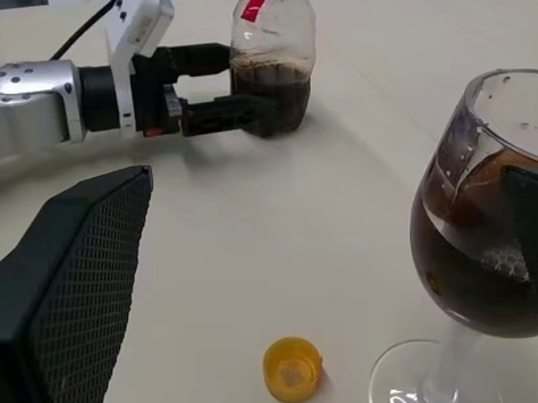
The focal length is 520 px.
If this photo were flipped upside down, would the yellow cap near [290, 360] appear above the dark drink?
yes
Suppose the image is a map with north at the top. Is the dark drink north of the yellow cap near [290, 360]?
yes
